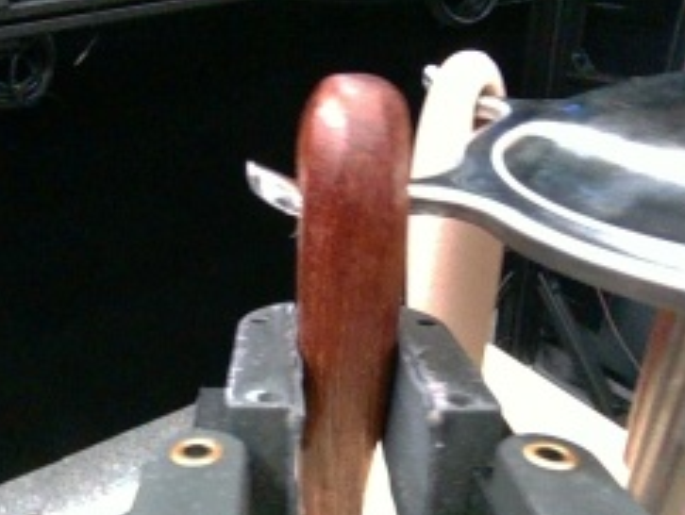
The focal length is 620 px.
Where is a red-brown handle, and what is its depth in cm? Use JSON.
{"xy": [355, 131], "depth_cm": 7.6}
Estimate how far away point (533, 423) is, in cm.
57.7
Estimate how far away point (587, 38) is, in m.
1.220
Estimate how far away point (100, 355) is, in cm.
112.4
